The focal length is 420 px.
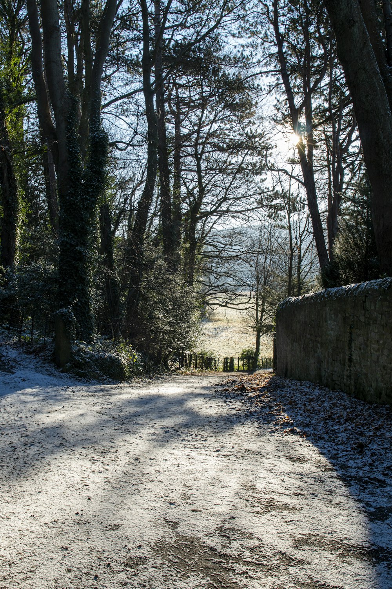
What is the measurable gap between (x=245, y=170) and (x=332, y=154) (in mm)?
4388

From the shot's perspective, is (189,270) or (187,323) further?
(189,270)

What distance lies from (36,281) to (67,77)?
404 inches

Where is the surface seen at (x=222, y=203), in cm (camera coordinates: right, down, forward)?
(133, -462, 2153)

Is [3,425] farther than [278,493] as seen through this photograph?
Yes

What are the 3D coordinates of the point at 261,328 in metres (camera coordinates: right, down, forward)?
(4.10, 2.14, 26.45)

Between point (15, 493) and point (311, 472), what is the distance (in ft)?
8.40

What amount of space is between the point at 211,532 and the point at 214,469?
119 cm

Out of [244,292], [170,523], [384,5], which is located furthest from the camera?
[244,292]

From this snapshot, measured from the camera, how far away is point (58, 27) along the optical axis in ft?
37.3

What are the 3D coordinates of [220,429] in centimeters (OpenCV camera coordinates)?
(33, 180, 565)

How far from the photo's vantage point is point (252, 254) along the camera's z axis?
22594 mm

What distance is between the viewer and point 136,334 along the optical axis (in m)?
15.2

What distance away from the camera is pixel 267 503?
3.28m

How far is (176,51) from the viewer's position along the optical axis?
16969 millimetres

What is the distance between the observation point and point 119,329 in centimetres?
1427

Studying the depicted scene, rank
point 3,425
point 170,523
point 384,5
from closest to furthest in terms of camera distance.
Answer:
point 170,523, point 3,425, point 384,5

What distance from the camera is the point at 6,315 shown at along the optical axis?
13.0 metres

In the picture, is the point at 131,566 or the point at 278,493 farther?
the point at 278,493

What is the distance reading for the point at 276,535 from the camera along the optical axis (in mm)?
2809

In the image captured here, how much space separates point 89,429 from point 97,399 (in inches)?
83.3

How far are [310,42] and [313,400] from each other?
46.5 feet

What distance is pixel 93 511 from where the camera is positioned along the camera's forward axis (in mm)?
3094
